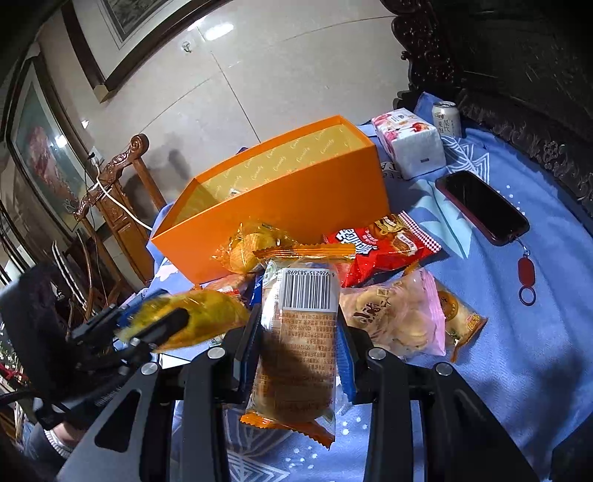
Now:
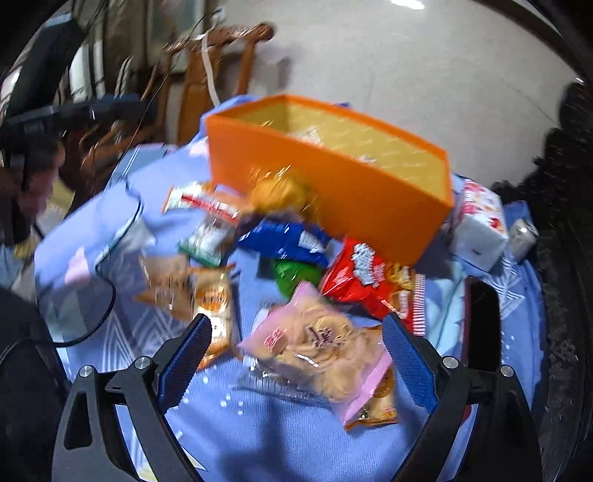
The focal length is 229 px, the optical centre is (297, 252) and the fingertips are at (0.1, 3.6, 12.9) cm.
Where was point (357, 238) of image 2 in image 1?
[333, 230]
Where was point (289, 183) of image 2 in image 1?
[251, 235]
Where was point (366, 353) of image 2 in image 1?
[411, 294]
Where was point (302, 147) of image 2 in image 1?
[239, 203]
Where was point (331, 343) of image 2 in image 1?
[379, 310]
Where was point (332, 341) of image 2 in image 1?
[379, 308]
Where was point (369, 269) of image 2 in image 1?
[360, 242]
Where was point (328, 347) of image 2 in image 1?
[380, 315]
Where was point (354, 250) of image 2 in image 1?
[338, 239]
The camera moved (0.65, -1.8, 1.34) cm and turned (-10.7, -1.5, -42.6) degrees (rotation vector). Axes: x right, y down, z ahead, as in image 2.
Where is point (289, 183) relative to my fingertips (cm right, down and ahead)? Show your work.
Same point in image 1: (251, 235)
Lens distortion: too large to triangulate
Depth by eye ≈ 23.8 cm
Right of the camera ≈ -0.9 cm
Down from the camera ≈ -7.4 cm
Offset = (right, down, depth) - fingertips = (-0.9, -7.4, 23.8) - (0.1, 3.6, 12.9) = (-1.0, -11.0, 10.9) cm
Between the fingers? no
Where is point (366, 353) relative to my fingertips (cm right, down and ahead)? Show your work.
Same point in image 1: (411, 294)
Lens distortion: noticeable, but triangulation still works here
Without the rotation = (411, 294) rotated by (10.7, 1.5, 42.6) degrees = (371, 320)
Parallax in y = 320 - 353 = -33 px
Pixels from centre = 320 - 252 = 68 px
Depth = (focal length * move down - pixels from centre * move ahead) / parallax = (229 * (-1.8) - 68 * 1.34) / (-33) = (-412.2 - 91.12) / (-33) = -503.32 / (-33) = 15.3 cm
Right of the camera ≈ 5.1 cm
Down from the camera ≈ 7.4 cm
Offset = (right, down, depth) - fingertips = (5.1, 7.4, 15.3) - (0.1, 3.6, 12.9) = (5.0, 3.8, 2.4) cm
Between the fingers? no
